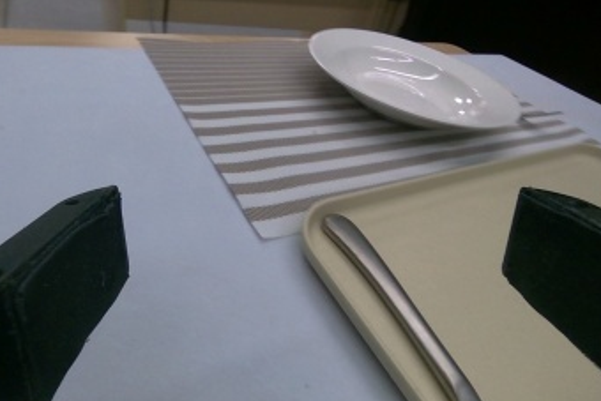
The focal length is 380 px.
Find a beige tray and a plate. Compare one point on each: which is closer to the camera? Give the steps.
Beige tray: pixel (433, 219), depth ≈ 25.3 cm
Plate: pixel (410, 83), depth ≈ 43.2 cm
Depths: 25.3 < 43.2
Closer to the camera: beige tray
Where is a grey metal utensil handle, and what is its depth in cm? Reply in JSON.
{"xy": [343, 232], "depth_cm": 21.5}
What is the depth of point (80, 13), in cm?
224.5
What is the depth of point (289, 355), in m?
0.164
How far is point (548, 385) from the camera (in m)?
0.172
